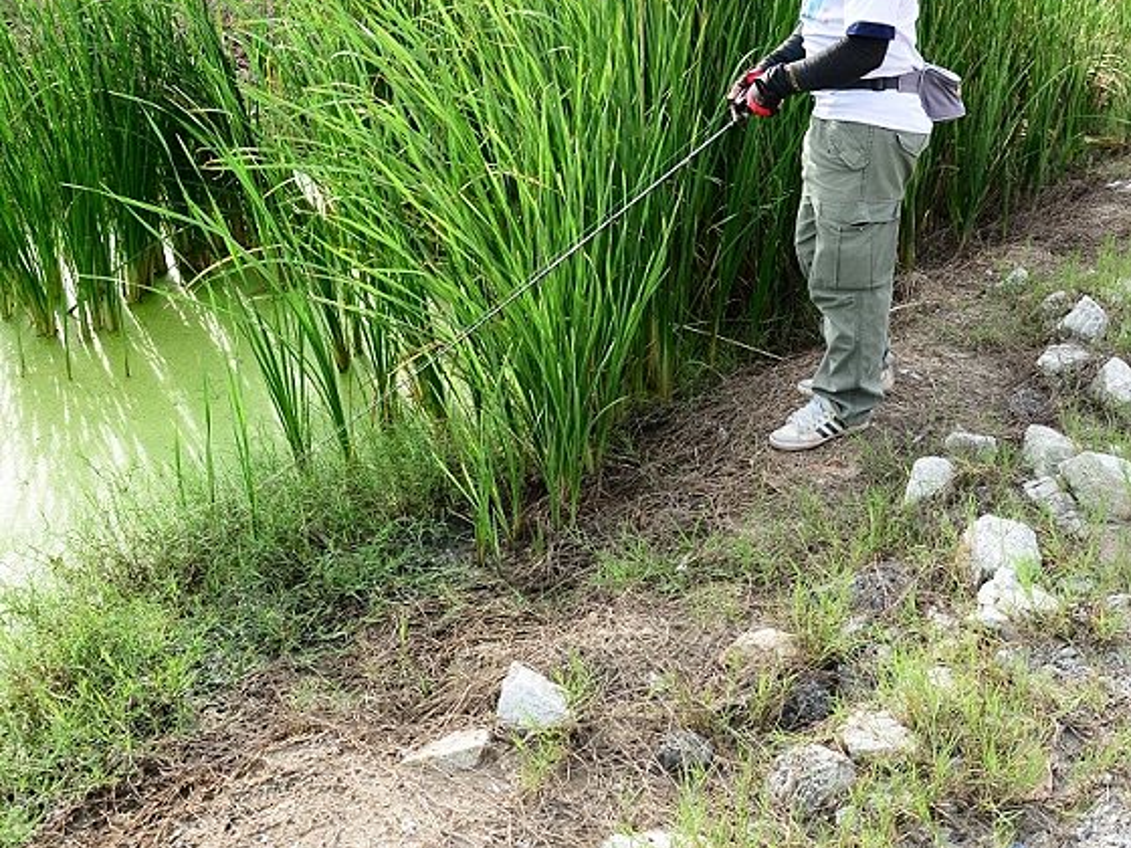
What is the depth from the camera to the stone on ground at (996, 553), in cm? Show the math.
Edges: (962, 548), (1039, 548)
True size across the view ≈ 15.7 cm
Size in pixels = 1039 − 962 = 77 px
Focal length ≈ 1450 px
Depth = focal length × true size / size in pixels = 1450 × 15.7 / 77 = 295.6 cm
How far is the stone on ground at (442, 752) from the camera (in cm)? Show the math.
Edges: (402, 761), (492, 740)
True size across the view ≈ 15.9 cm
Size in pixels = √((492 − 402)² + (761 − 740)²) = 92 px
Depth = focal length × true size / size in pixels = 1450 × 15.9 / 92 = 250.6 cm
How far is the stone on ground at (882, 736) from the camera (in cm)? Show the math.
Edges: (838, 738), (914, 735)
True size across the view ≈ 12.9 cm
Size in pixels = √((914 − 838)² + (738 − 735)²) = 76 px
Depth = focal length × true size / size in pixels = 1450 × 12.9 / 76 = 246.1 cm
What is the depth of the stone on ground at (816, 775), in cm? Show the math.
Edges: (766, 779), (855, 779)
True size across the view ≈ 14.6 cm
Size in pixels = 855 − 766 = 89 px
Depth = focal length × true size / size in pixels = 1450 × 14.6 / 89 = 237.9 cm
